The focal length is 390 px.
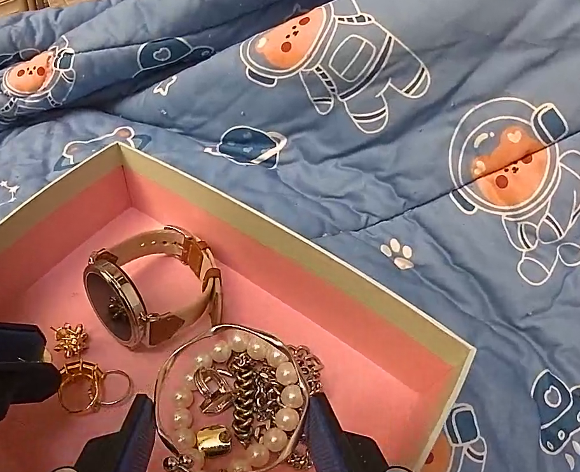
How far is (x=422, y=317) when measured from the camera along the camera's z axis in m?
0.140

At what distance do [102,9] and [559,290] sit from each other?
38.3cm

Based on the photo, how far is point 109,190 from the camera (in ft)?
0.664

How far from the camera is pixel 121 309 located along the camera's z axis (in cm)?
14.6

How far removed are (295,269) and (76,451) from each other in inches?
4.89

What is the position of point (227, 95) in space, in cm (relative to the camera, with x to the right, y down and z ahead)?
(-3.8, -9.3, 24.4)

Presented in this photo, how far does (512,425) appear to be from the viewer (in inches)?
6.23

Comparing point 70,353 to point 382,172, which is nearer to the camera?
point 70,353

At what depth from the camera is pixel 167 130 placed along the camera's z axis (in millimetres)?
268

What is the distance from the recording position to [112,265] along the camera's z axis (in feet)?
0.487

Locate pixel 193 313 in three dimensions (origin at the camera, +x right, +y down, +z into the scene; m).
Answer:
(-0.041, 0.033, 0.163)

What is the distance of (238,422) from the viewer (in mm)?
144

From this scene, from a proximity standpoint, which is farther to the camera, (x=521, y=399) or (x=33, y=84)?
(x=33, y=84)

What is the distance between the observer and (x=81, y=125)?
0.263 meters

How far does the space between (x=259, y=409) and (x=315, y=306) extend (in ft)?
0.177

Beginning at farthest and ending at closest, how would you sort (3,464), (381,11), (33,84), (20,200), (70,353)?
(33,84) > (20,200) > (381,11) > (70,353) > (3,464)

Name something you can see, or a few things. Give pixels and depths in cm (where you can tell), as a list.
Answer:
- watch (135, 292): 14.5 cm
- thin silver bangle (230, 330)
- gold ring (81, 390)
- pink-lined box (294, 247): 16.3 cm
- metal chain (249, 393)
- gold charm (71, 337): 15.6 cm

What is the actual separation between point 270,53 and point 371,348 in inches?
6.88
